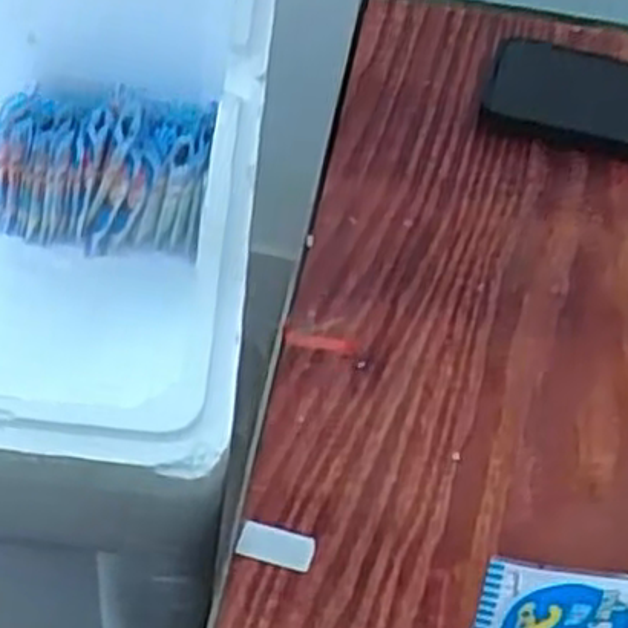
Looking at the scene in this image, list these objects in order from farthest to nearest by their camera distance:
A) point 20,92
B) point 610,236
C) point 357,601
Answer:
1. point 20,92
2. point 610,236
3. point 357,601

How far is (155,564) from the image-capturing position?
52.5 cm

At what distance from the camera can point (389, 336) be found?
547 millimetres

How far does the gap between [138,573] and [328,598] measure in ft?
0.438

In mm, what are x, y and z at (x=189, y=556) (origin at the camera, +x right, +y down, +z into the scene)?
(-63, 123, 520)

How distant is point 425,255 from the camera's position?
594 millimetres

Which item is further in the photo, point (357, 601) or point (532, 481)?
point (532, 481)

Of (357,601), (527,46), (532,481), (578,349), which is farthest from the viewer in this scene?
(527,46)

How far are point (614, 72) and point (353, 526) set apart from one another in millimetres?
375

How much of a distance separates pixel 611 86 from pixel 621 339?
0.658ft

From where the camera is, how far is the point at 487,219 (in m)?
0.617

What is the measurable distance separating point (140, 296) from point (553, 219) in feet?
1.117

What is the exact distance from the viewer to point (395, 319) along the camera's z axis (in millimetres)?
555

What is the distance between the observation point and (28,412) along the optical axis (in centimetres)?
46.1

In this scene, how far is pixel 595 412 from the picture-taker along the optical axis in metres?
0.520

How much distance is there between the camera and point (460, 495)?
0.486 metres

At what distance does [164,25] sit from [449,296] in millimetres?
323

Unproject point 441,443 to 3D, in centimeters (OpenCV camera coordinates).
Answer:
(6.1, 6.2, 50.5)

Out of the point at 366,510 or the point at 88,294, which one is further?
the point at 88,294

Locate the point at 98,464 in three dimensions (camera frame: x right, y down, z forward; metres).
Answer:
(-0.096, 0.067, 0.460)

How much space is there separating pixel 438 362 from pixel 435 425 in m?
0.040

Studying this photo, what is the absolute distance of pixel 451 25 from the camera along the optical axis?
2.392ft

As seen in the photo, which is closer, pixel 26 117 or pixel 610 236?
pixel 610 236
